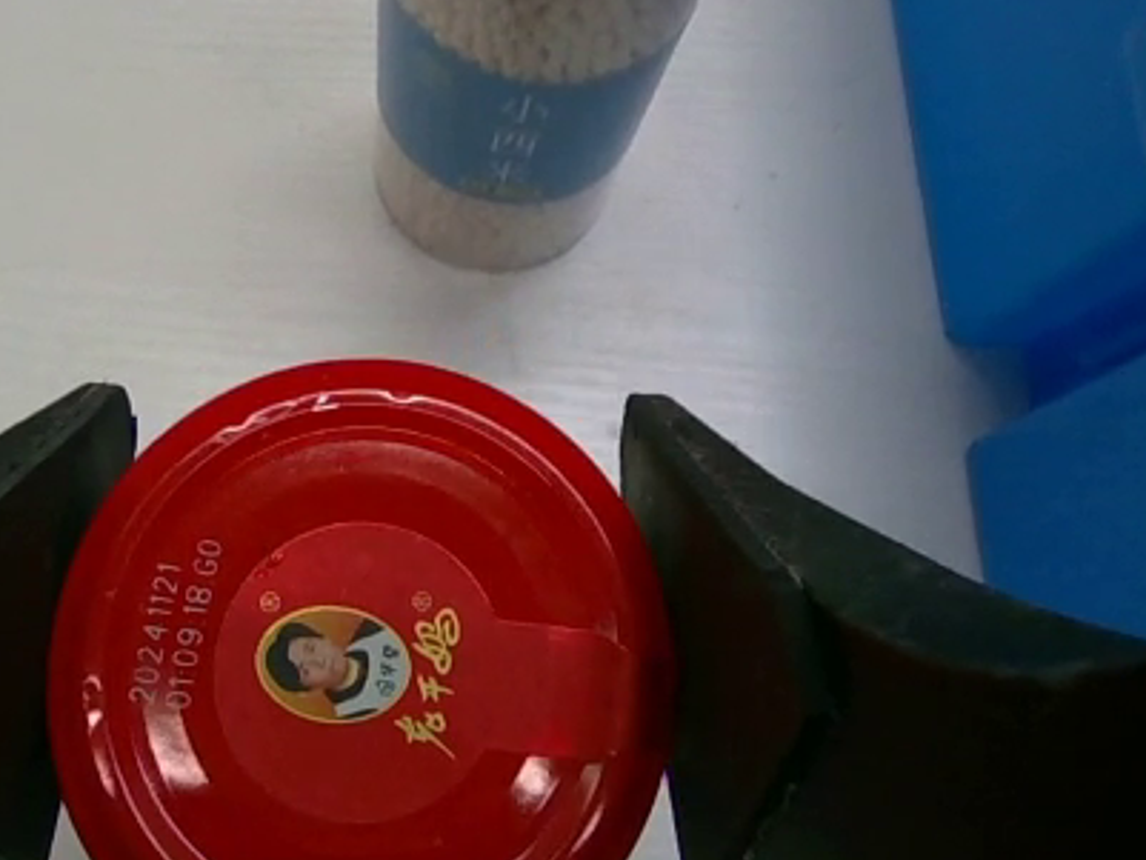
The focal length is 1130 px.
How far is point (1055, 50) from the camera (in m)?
0.22
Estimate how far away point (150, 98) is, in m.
0.29
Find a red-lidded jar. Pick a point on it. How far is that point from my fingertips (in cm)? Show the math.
Where the fingertips would meet: pixel (372, 417), depth ≈ 14.9 cm
Red-lidded jar: pixel (361, 687), depth ≈ 10.5 cm
Ahead = object depth - fingertip depth = 10.5 - 14.9 = -4.4 cm
Right of the fingertips ≈ 0.1 cm
Down from the fingertips ≈ 2.0 cm
Total distance = sqrt(ahead^2 + right^2 + down^2) = sqrt((-4.4)^2 + 0.1^2 + 2.0^2) = 4.8 cm
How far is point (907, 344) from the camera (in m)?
0.28
